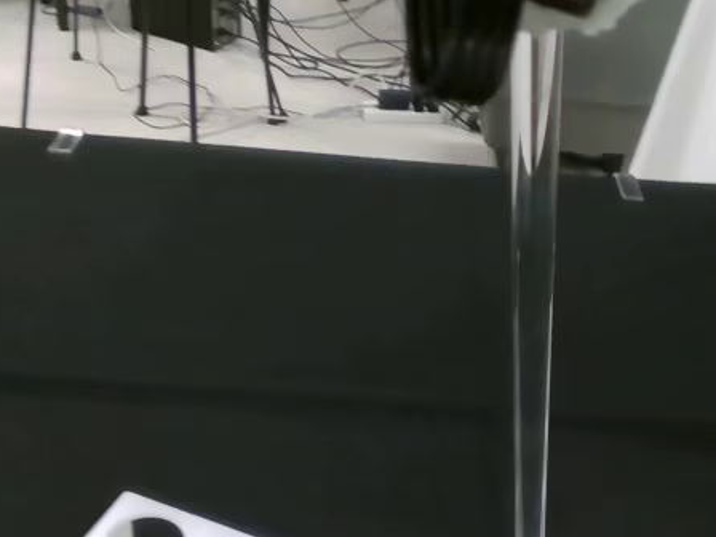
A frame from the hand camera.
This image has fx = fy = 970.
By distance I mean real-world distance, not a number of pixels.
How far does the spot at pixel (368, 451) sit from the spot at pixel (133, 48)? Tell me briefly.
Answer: Close to 255 cm.
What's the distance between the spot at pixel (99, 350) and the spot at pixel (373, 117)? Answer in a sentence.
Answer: I get 210 cm.
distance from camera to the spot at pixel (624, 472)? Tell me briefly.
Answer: Roughly 57 cm.
